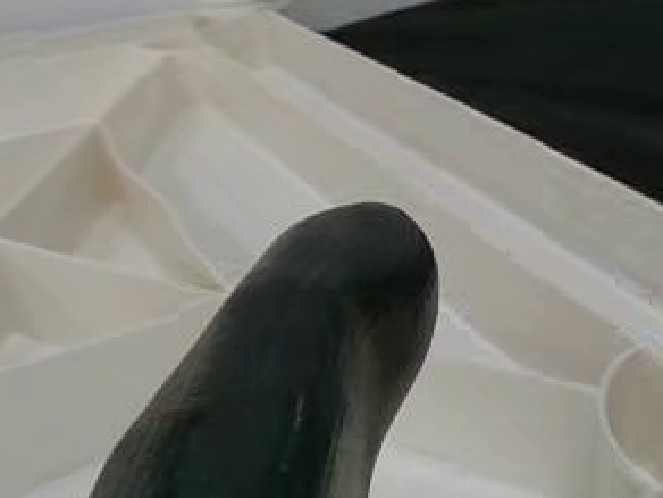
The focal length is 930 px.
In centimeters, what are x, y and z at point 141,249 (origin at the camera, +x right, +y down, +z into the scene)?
(-6.4, -0.1, 33.3)

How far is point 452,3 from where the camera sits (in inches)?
24.65

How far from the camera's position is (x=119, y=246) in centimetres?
33.9

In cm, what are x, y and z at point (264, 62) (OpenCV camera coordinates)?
(-3.7, -10.6, 52.6)

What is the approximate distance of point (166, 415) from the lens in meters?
0.068

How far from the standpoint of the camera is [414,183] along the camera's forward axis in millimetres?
337

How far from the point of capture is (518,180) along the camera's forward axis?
325 millimetres

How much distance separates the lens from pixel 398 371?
0.093 m

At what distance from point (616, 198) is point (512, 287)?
46 mm

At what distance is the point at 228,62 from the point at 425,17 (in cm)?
17.8

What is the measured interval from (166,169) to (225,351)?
0.343 meters

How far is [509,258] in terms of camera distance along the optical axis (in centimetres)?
27.4

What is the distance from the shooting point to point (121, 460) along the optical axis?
2.66 inches

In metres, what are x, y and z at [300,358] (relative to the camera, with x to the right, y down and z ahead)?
(-0.002, 0.008, 0.069)

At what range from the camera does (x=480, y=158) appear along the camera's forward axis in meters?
0.346

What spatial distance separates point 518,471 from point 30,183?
23.7 centimetres

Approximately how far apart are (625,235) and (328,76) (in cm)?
22.4
